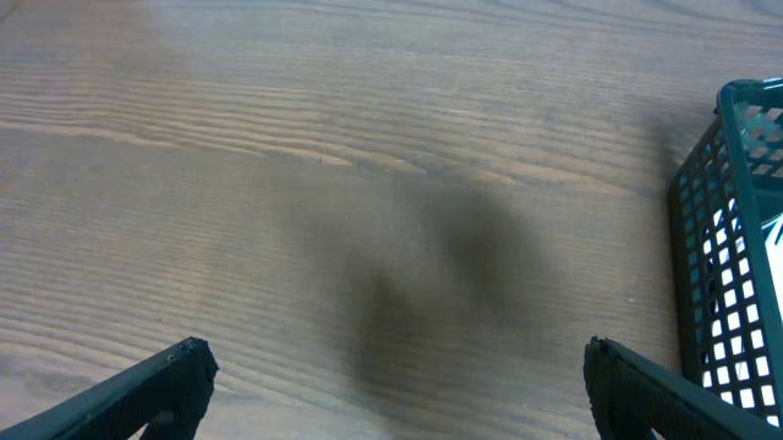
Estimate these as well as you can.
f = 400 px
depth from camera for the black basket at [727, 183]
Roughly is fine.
Close to 224 millimeters.
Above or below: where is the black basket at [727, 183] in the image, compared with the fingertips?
In the image, the black basket at [727, 183] is above the fingertips.
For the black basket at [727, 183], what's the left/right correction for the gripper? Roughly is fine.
190 millimeters to the right to line up with the black basket at [727, 183].
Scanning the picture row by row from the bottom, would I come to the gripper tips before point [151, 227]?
Yes.
